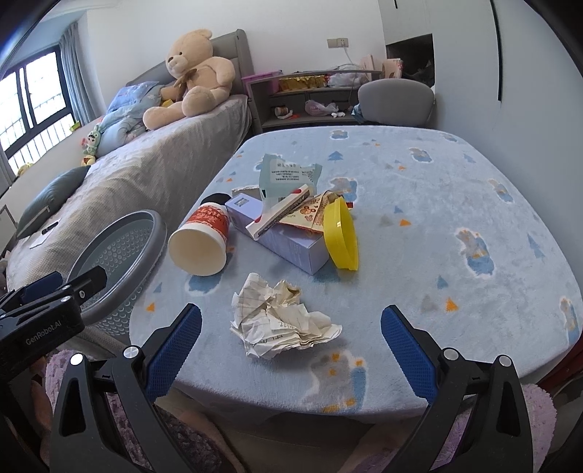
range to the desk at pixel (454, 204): 286 mm.
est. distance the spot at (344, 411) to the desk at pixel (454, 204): 331 mm.
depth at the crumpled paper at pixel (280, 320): 179 mm.
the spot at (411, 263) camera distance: 227 mm.
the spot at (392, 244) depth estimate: 252 mm.
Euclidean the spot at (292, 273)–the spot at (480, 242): 258 mm.
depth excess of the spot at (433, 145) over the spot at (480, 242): 231 mm.
